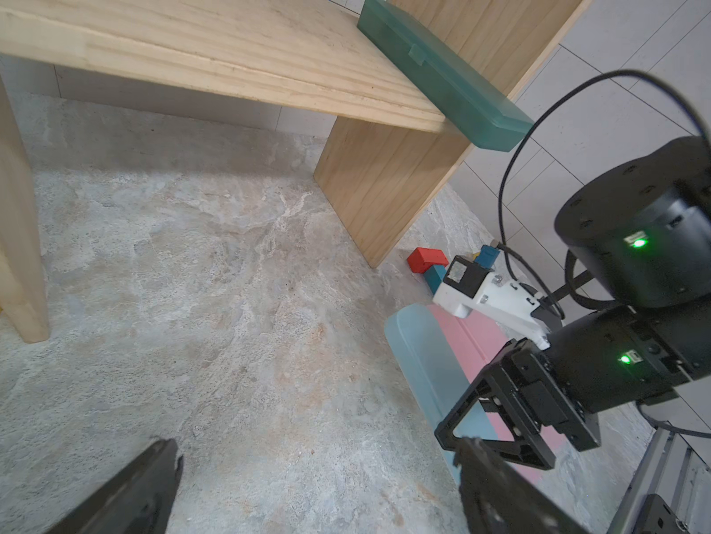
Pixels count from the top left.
how much behind pixel (x=22, y=467) is pixel (x=255, y=146)
[A] 32.6 cm
[B] 63.0 cm
[A]
When you look at this picture and think about how far things are from the camera, which would you say is nearer, pixel (x=589, y=207) or pixel (x=513, y=204)?
[A] pixel (x=589, y=207)
[B] pixel (x=513, y=204)
[A]
which of pixel (x=649, y=254) and pixel (x=144, y=116) does the camera see from farther away
[A] pixel (x=144, y=116)
[B] pixel (x=649, y=254)
[A]
What's the depth to pixel (x=129, y=289)?
[A] 25.6 cm
[B] 44.9 cm
[A]
Determine the distance from pixel (x=589, y=207) to pixel (x=649, y=254).
[A] 13.1 cm
[B] 23.1 cm
[C] 7.4 cm
[D] 4.2 cm
[D]
